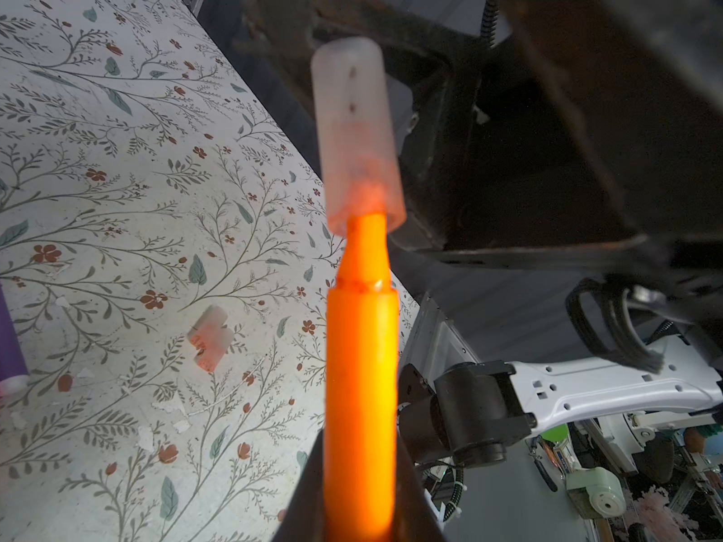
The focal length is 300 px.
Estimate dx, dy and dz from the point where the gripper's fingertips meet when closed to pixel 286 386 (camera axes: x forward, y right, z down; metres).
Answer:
(0.213, -0.073, 0.058)

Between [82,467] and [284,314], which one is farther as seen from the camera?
[284,314]

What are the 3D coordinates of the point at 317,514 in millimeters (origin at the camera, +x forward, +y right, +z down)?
(63, -9, 47)

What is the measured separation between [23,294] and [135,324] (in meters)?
0.066

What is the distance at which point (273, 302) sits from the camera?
0.348m

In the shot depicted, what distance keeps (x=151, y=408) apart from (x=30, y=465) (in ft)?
0.203

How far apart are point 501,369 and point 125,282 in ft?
1.162

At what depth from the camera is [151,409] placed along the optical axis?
220 millimetres

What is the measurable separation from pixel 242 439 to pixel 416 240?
24.1 centimetres

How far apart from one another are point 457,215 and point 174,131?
400mm

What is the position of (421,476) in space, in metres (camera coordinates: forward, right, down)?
(0.357, 0.070, 0.225)

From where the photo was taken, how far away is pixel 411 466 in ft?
0.247

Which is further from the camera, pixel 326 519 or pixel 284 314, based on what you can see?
pixel 284 314

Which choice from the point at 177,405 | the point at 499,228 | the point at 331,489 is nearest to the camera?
the point at 331,489

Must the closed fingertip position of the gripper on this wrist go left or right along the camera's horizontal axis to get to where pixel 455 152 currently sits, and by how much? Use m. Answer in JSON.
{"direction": "right", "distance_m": 0.033}

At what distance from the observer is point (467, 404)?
30.0cm

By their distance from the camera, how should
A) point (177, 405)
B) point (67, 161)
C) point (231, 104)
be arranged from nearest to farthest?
point (177, 405), point (67, 161), point (231, 104)

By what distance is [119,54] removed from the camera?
36.8 cm

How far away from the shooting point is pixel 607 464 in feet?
3.231

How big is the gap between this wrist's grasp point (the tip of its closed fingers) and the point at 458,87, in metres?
0.112

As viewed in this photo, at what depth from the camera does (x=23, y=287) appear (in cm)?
20.3

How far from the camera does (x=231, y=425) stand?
253 mm

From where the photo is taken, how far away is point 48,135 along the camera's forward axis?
0.863 ft

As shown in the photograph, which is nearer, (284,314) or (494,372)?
(494,372)

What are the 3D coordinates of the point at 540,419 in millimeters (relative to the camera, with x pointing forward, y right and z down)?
(289, 167, 130)

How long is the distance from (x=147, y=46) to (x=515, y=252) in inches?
21.54

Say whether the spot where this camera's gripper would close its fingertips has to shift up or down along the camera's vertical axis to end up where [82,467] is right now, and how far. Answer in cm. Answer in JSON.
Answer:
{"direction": "down", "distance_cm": 6.1}
